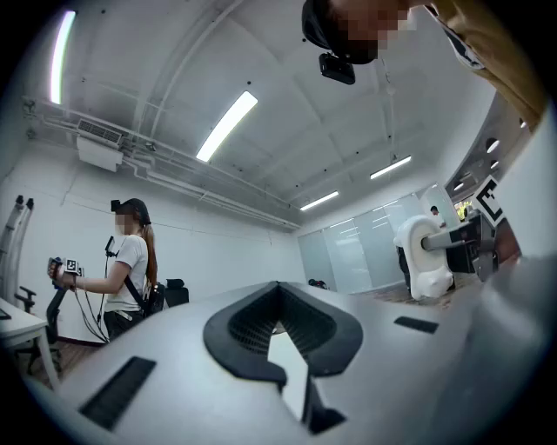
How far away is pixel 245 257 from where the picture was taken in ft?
10.95

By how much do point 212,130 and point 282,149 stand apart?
6.364ft

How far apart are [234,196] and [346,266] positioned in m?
4.19

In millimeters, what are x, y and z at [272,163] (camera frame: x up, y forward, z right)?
(1448, 3136, -127)

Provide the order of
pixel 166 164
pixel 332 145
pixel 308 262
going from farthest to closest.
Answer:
pixel 308 262
pixel 332 145
pixel 166 164

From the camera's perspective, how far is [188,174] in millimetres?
2508

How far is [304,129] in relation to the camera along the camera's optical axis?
8.190 feet

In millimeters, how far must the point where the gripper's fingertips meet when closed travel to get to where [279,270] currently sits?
4362

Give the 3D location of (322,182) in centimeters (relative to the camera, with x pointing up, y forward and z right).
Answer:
(121.3, 393.0, 140.2)

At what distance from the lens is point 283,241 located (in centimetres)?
494.5

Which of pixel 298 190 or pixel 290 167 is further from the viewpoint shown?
pixel 298 190

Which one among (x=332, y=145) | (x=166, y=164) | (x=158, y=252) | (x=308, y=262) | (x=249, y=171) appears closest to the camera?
(x=158, y=252)

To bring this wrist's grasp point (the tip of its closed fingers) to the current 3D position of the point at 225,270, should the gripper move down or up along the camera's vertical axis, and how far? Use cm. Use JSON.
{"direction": "down", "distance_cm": 106.8}

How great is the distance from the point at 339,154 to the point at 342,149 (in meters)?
0.18

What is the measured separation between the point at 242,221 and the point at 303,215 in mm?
2778

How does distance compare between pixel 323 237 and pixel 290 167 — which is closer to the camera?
pixel 290 167

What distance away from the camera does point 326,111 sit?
2139mm

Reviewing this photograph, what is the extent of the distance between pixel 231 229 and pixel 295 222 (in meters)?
2.98

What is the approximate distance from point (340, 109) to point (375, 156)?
179.8 cm

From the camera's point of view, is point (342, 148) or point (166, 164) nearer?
point (166, 164)

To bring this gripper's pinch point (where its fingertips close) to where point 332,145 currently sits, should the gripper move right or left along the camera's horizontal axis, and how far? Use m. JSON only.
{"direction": "right", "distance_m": 1.339}

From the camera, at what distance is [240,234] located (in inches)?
136.94

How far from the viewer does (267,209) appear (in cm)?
444.4

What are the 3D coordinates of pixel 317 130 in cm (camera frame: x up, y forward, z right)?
(199.3, 248.6, 86.2)

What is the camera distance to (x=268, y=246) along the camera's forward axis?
13.743 feet

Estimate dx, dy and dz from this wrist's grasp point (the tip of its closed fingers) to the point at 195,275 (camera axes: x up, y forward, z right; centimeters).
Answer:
(-100.5, 207.4, -159.8)

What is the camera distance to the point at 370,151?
9.955 ft
